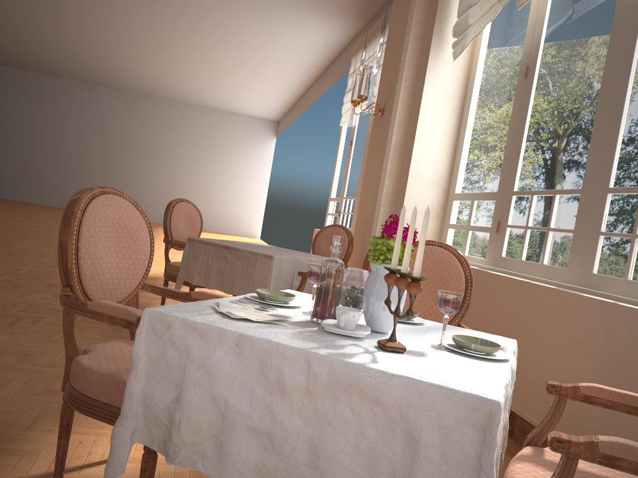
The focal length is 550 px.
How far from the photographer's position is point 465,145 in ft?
13.8

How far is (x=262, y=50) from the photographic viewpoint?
1068cm

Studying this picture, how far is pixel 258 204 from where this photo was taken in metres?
18.6

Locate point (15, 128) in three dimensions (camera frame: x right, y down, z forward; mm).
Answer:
(-9325, -3602, 16962)

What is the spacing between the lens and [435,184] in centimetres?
435

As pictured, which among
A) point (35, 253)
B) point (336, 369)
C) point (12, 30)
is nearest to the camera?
point (336, 369)

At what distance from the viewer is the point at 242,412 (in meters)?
1.13

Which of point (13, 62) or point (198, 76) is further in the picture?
point (13, 62)

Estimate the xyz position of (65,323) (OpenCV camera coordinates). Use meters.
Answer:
(-0.76, 0.24, 1.66)

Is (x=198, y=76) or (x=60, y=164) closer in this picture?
(x=198, y=76)

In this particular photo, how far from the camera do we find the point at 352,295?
1467 mm

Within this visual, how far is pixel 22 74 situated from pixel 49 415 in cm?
1774

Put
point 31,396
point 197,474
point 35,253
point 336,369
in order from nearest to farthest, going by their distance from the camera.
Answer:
point 336,369, point 197,474, point 31,396, point 35,253

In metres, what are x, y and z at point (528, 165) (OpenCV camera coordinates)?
(1.27, -0.49, 3.34)

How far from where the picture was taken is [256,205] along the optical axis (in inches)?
732

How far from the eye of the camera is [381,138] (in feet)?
15.2

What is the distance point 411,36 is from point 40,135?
52.1ft

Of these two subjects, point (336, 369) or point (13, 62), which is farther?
point (13, 62)

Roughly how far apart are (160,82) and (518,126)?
537 inches

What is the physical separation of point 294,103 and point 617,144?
43.3 feet

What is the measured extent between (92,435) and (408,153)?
3135mm

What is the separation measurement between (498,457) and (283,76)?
12.1 meters

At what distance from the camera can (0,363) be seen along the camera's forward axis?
268 cm
